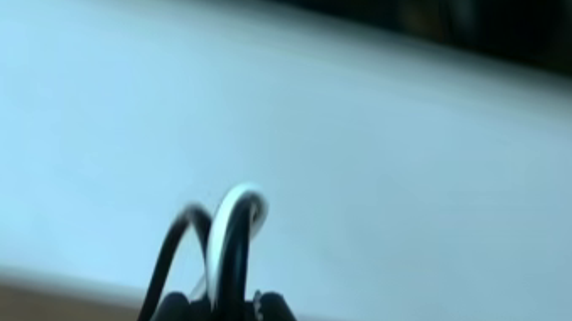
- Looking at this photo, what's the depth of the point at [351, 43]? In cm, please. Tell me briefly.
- Looks like 57.8 centimeters.
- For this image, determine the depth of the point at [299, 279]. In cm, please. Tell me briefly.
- Roughly 70.4 centimeters from the viewpoint.
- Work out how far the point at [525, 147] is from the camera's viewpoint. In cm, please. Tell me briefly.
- It's roughly 65.0 centimeters from the lens.
